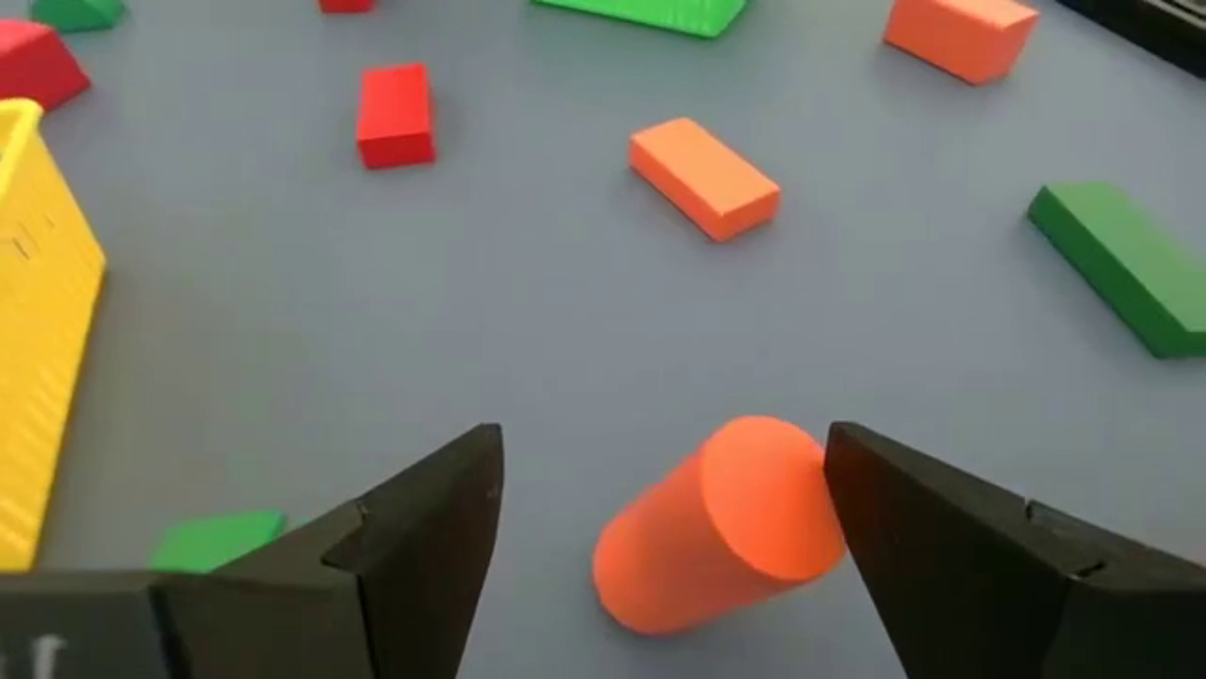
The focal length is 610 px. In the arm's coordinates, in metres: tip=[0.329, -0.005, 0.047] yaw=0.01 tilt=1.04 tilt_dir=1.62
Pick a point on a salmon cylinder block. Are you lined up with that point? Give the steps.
Salmon cylinder block: at (726, 519)
Spot straight below the gripper: (665, 466)
Error right in the image ~ 0.009 m
Error up in the image ~ -0.014 m
Image right, in the arm's axes = (cos(yaw), sin(yaw)) = (cos(0.01), sin(0.01)) = (1.000, 0.010)
Image up, in the arm's axes = (-sin(yaw), cos(yaw)) = (-0.010, 1.000)
Move = error right * image right + error up * image up = 0.009 * (1.000, 0.010) + (-0.014) * (-0.010, 1.000) = (0.009, -0.014) m
New position = tip + move = (0.329, -0.005) + (0.009, -0.014) = (0.338, -0.019) m
Length of the move = sqrt(0.009**2 + (-0.014)**2) = 0.017 m
Lined up (within 0.02 m)? 0.017 < 0.02, so yes
